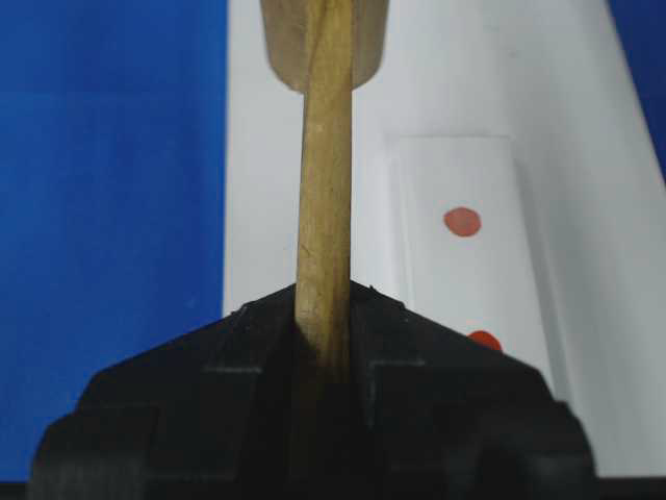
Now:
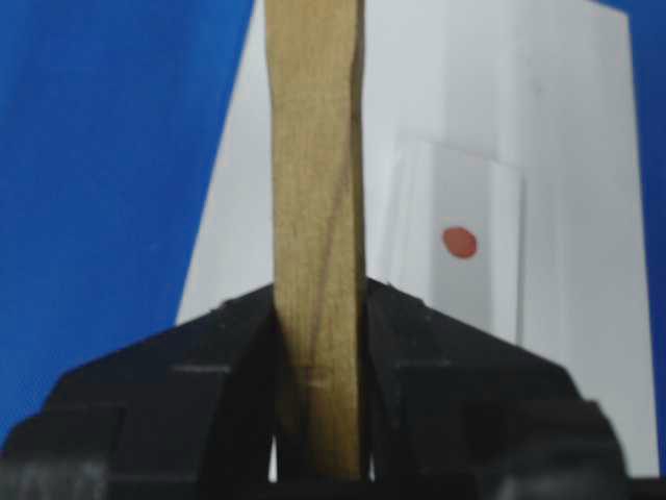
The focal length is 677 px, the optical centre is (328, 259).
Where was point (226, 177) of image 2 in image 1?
[237, 219]
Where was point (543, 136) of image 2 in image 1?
[534, 101]
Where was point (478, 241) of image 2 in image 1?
[480, 217]
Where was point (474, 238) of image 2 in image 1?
[476, 215]
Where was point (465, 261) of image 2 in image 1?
[471, 239]
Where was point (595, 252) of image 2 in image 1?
[610, 197]
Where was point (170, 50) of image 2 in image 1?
[169, 121]
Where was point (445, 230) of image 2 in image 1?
[447, 213]
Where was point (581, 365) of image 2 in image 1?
[616, 310]
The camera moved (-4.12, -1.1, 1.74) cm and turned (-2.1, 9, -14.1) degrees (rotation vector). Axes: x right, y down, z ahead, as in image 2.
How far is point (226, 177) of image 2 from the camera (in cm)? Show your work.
Match in image 1: (237, 219)
Lens distortion: small
Without the rotation = (237, 219) rotated by (2.1, -9, 14.1) degrees = (142, 157)
Disparity in x = 142 - 226 = -84 px
Pixels from centre = 142 - 328 = -186 px
Depth = (focal length * move right - pixels from centre * move ahead) / disparity = (677 * (-4.12) - (-186) * 1.74) / (-84) = (-2789.24 - (-323.64)) / (-84) = -2465.6 / (-84) = 29.4 cm
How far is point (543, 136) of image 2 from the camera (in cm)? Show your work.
Match in image 1: (534, 101)
Lens distortion: small
Without the rotation = (534, 101) rotated by (2.1, -9, 14.1) degrees = (458, 122)
Disparity in x = 458 - 543 = -85 px
Pixels from centre = 458 - 328 = 130 px
Depth = (focal length * move right - pixels from centre * move ahead) / disparity = (677 * (-4.12) - 130 * 1.74) / (-85) = (-2789.24 - 226.2) / (-85) = -3015.44 / (-85) = 35.5 cm
